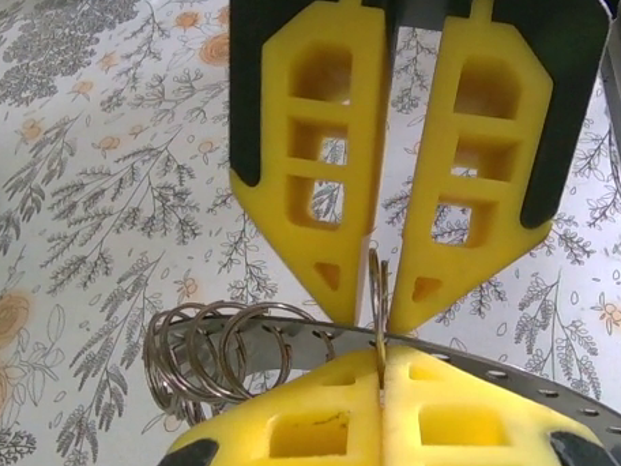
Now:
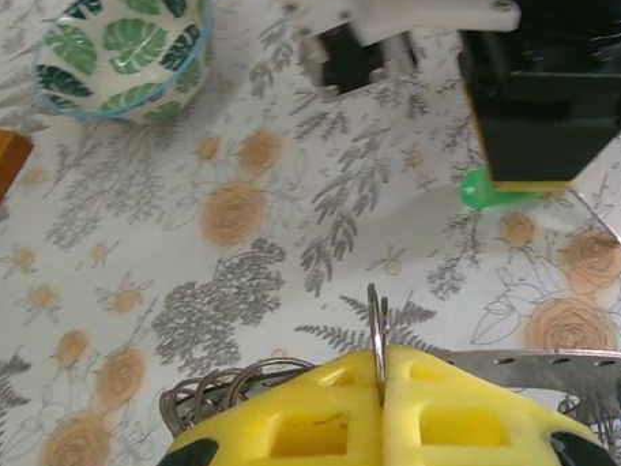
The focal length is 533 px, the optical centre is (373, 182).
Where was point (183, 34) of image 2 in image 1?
out of view
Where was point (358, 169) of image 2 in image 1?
[126, 313]
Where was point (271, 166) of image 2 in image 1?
[18, 334]
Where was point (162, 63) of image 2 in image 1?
out of view
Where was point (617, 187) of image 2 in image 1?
hidden
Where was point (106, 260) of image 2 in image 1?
out of view
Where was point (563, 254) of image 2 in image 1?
hidden
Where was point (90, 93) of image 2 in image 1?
out of view
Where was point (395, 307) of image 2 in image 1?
out of view
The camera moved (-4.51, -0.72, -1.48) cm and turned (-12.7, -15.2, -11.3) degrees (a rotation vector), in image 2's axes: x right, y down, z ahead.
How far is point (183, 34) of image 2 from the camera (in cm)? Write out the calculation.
Match in image 1: out of view, so can't triangulate
Depth ≈ 37.5 cm
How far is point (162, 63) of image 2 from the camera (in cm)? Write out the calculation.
Match in image 1: out of view, so can't triangulate
Depth ≈ 37.5 cm
